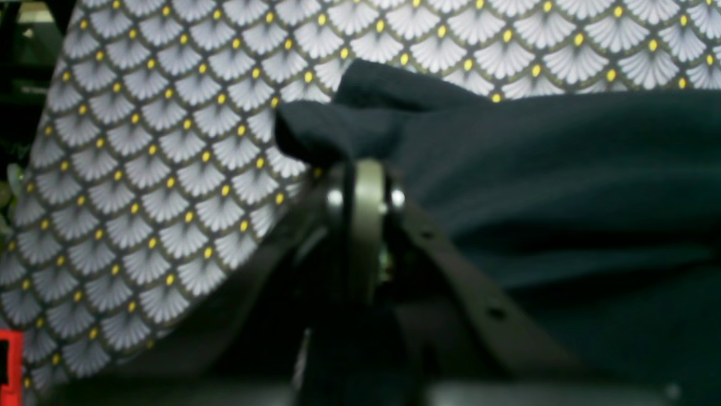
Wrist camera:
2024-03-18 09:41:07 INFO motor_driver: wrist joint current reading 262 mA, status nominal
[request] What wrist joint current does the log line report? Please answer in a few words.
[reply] 262 mA
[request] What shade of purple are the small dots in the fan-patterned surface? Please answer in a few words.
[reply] The dots are yellow, not purple.
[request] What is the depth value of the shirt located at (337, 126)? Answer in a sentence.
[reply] The shirt located at (337, 126) is at a depth of 18.0 cm.
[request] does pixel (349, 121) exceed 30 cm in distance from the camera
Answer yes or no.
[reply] No
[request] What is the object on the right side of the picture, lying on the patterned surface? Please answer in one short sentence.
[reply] It is a piece of dark fabric, possibly a garment.
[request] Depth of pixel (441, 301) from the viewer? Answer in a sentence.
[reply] Pixel (441, 301) appears at a camera distance of 7.5 cm.
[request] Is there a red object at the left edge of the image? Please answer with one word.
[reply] Yes
